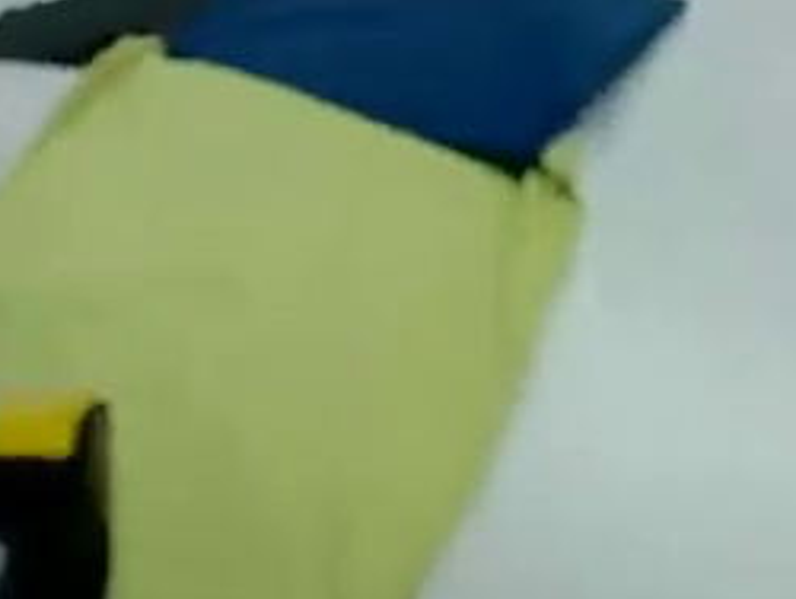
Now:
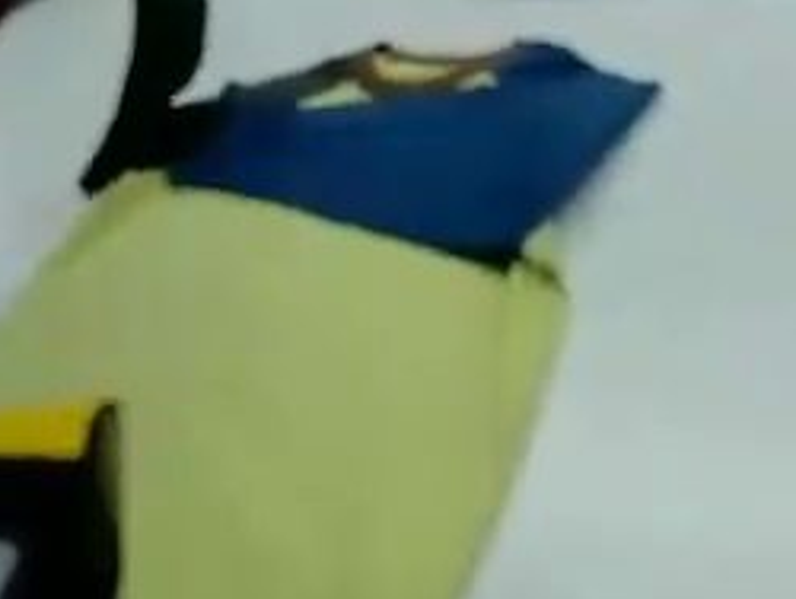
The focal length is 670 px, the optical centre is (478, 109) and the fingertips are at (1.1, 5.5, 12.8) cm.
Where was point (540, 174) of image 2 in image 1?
[560, 79]
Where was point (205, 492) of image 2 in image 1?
[191, 392]
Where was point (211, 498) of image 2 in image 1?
[197, 399]
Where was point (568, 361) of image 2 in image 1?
[579, 279]
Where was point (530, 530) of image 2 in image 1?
[533, 455]
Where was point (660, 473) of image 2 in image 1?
[664, 408]
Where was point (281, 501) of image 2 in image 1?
[274, 407]
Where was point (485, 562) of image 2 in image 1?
[486, 482]
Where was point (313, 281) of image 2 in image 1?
[315, 169]
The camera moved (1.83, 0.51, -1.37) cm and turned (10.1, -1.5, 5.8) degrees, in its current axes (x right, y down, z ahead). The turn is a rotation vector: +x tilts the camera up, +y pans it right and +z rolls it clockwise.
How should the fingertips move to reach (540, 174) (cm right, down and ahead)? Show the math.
In image 1: (560, 79)
Lens distortion: small
Corrected for the turn = (560, 79) rotated by (-10.1, 1.5, -5.8) degrees = (581, 188)
Disparity in x = 581 - 540 = 41 px
Pixels from centre = 581 - 478 = 103 px
Depth = (focal length · move right - pixels from centre · move ahead) / disparity = (670 · 1.83 - 103 · (-1.37)) / 41 = (1226.1 - (-141.11)) / 41 = 1367.21 / 41 = 33.3 cm
Right of the camera = (x - centre x) · depth / focal length = (540 - 478) · 33.3 / 670 = 3.1 cm
Down from the camera = (y - centre y) · depth / focal length = (174 - 109) · 33.3 / 670 = 3.2 cm
Offset = (right, down, depth) - fingertips = (3.1, 3.2, 33.3) - (1.1, 5.5, 12.8) = (2.0, -2.3, 20.5) cm
Between the fingers? no
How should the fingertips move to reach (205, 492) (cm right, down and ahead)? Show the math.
In image 1: (191, 392)
Lens distortion: too large to triangulate
Depth ≈ 22.5 cm
Right of the camera ≈ -11.2 cm
Down from the camera ≈ 15.6 cm
Offset = (right, down, depth) - fingertips = (-11.2, 15.6, 22.5) - (1.1, 5.5, 12.8) = (-12.3, 10.1, 9.7) cm
Between the fingers? no
